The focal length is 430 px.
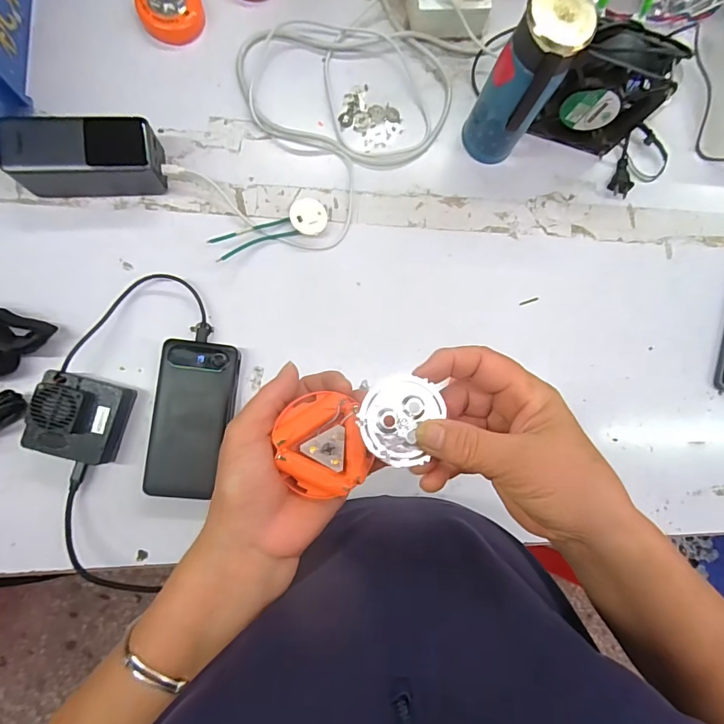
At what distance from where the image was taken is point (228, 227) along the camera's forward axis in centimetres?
48.9

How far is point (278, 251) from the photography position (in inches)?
19.27

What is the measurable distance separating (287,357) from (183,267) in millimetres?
144

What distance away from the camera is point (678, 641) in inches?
8.56

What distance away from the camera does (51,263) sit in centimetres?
47.0

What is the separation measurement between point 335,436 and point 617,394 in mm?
409

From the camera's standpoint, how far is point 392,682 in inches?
7.67

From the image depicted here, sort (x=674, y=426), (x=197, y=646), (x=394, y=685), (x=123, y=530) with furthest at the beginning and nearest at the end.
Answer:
(x=674, y=426) → (x=123, y=530) → (x=197, y=646) → (x=394, y=685)

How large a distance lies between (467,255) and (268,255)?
230mm

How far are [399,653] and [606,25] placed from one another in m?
0.58

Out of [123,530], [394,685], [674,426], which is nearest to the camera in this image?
[394,685]

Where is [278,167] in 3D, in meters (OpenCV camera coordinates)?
(-0.093, -0.218, 0.505)

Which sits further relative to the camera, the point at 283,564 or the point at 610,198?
the point at 610,198

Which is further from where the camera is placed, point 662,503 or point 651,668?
point 662,503

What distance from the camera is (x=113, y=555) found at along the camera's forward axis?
0.44 m

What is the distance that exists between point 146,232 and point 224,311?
0.383 feet

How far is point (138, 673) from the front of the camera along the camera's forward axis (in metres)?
0.23

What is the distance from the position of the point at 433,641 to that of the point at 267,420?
0.496 feet

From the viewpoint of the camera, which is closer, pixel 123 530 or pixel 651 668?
pixel 651 668

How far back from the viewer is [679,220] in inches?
21.25

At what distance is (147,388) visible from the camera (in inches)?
18.28

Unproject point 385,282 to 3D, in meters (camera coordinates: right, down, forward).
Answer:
(0.028, -0.090, 0.496)

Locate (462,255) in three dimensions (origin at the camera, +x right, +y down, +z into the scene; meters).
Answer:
(0.121, -0.126, 0.510)
